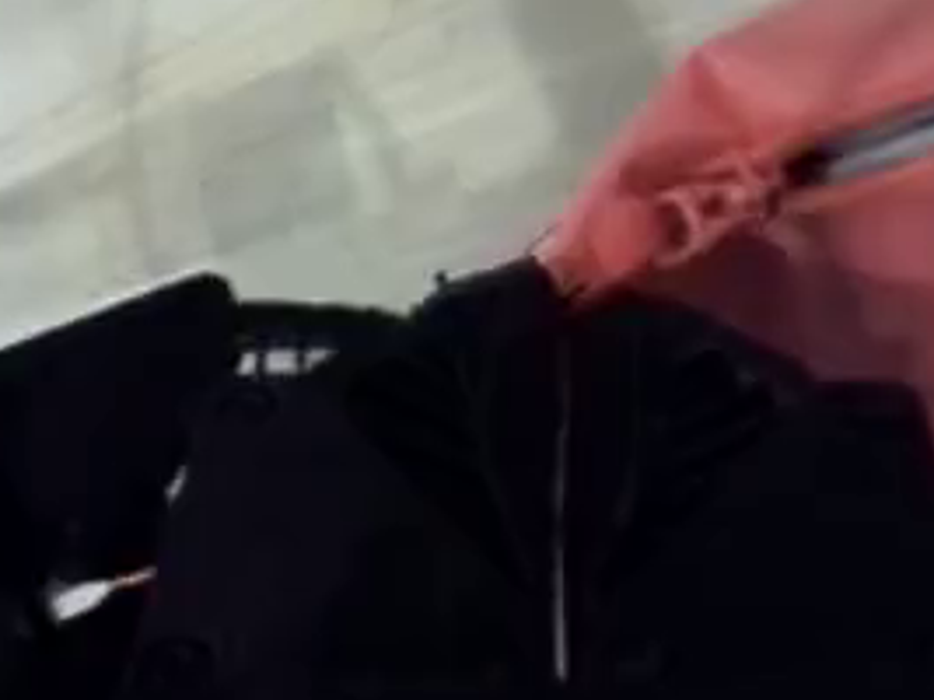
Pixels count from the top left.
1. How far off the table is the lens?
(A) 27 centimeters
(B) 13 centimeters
(A)
